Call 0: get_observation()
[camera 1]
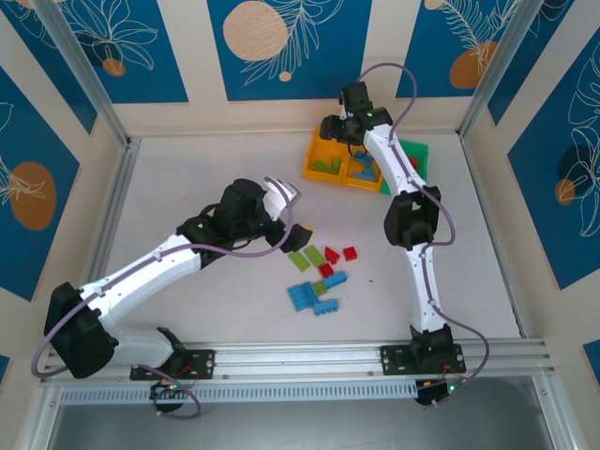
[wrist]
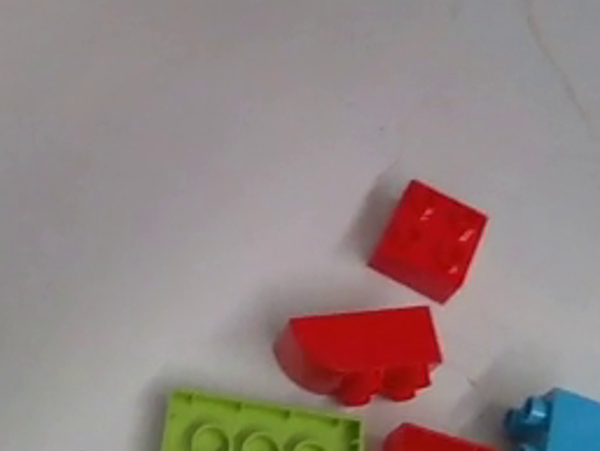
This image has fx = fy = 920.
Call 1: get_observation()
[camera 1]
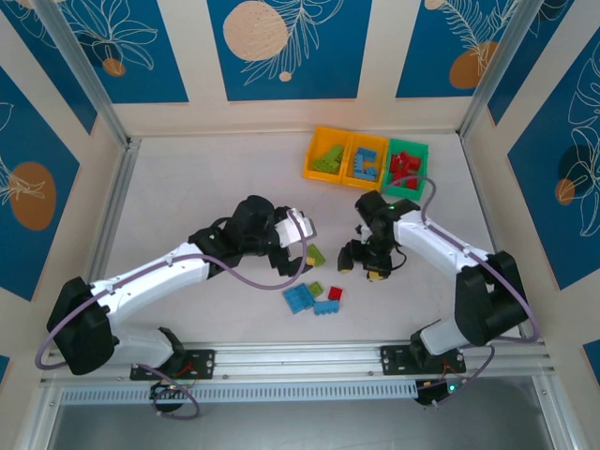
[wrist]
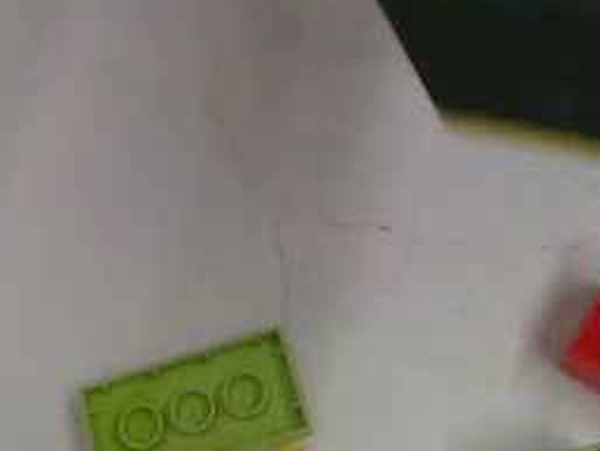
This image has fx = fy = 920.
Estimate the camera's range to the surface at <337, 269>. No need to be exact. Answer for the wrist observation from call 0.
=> Somewhere near 34 centimetres.
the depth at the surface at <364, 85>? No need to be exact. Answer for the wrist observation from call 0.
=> I'd say 38 centimetres.
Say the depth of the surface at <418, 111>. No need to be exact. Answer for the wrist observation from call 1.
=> 31 centimetres or so.
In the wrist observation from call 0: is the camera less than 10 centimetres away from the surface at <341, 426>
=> nope
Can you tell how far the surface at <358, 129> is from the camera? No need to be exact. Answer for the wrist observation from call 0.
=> I'd estimate 37 centimetres.
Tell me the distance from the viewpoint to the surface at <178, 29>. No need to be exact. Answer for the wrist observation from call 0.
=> Maybe 37 centimetres.
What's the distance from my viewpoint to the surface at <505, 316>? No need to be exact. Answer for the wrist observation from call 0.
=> 35 centimetres or so.
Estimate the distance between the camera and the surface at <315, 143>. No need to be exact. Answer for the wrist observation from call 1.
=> It's 31 centimetres away.
